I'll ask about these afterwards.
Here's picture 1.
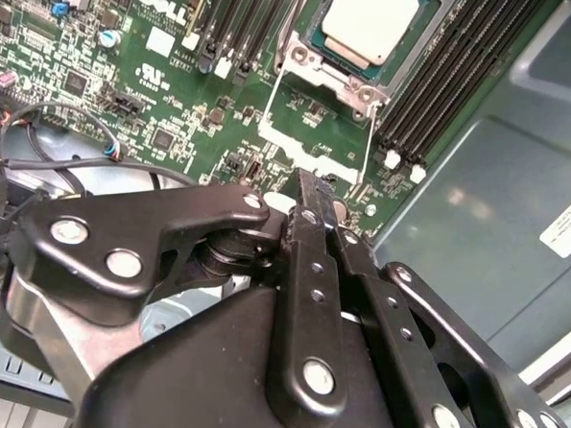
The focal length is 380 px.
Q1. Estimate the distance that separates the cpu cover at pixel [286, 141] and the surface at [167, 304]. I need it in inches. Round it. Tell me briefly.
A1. 5 in or so.

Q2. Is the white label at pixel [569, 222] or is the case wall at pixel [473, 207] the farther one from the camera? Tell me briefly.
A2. The case wall.

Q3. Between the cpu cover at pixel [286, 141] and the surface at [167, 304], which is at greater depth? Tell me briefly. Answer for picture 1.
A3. It would be the cpu cover at pixel [286, 141].

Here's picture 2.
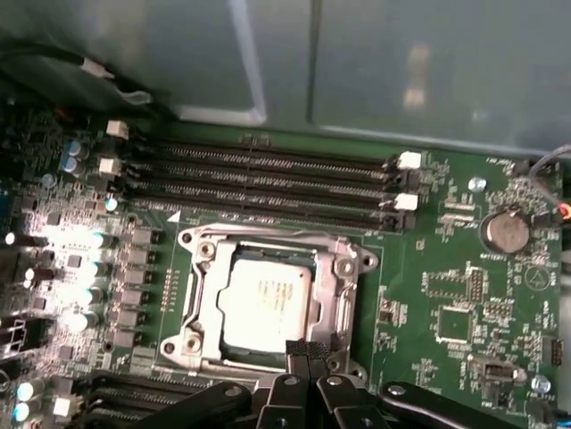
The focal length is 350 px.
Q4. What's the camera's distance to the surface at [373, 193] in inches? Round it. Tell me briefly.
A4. Its depth is about 7 in.

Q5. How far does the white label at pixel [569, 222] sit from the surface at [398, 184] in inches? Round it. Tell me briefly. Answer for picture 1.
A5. It comes to 5 in.

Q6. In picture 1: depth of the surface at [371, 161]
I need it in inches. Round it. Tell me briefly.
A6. 10 in, roughly.

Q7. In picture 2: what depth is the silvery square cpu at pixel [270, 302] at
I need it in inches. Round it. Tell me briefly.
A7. I'd say 7 in.

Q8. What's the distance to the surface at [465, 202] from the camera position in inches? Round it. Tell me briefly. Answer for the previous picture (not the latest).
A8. About 9 in from the camera.

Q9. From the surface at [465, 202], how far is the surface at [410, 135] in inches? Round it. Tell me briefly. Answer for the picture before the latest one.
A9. Approximately 2 in.

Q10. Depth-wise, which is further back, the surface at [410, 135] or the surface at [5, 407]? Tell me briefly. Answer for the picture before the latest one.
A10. The surface at [5, 407] is more distant.

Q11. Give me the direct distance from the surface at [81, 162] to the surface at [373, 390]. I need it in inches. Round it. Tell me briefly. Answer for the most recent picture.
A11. The distance is about 8 in.

